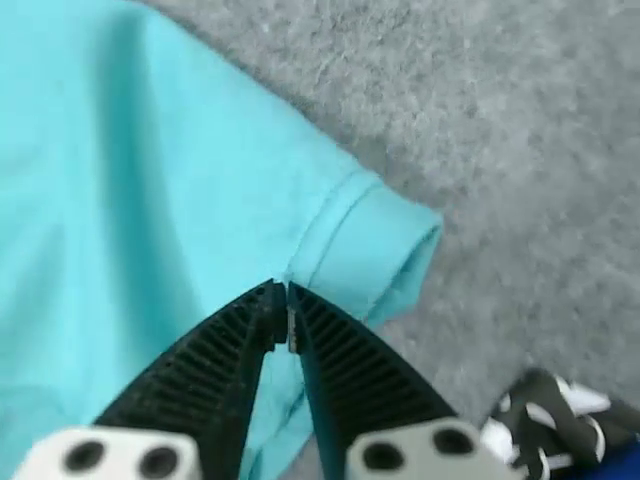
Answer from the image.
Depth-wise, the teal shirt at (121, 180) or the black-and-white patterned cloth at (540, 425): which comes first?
the teal shirt
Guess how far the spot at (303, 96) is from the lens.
147 millimetres
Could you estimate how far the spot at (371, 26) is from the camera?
142 millimetres
